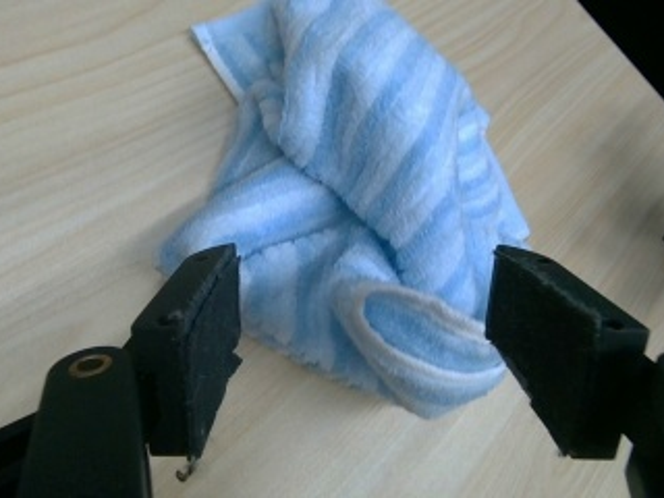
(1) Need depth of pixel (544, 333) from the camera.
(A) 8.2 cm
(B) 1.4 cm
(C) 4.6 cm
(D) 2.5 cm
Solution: A
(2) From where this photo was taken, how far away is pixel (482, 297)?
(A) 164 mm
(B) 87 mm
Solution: A
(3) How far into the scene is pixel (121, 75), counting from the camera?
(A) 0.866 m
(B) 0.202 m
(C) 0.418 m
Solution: B
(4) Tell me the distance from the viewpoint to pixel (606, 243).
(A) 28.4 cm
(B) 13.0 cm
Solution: A
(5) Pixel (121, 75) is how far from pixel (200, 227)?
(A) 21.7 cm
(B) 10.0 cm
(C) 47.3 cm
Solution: B
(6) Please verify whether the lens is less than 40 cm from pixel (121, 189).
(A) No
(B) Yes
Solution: B
